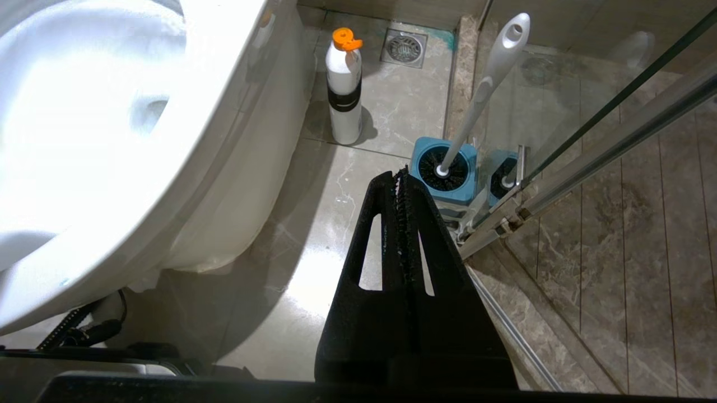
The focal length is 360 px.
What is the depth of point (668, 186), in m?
0.74
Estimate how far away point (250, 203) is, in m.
0.62
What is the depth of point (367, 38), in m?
0.85
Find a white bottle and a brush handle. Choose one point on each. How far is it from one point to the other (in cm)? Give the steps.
White bottle: pixel (342, 55), depth ≈ 53.3 cm
Brush handle: pixel (511, 40), depth ≈ 32.0 cm
Difference in the image plane ≈ 17.8 cm
Depth difference = 53.3 − 32.0 = 21.3 cm
Total distance = √(difference in the image plane² + depth difference²) = √(17.8² + 21.3²) = 27.8 cm
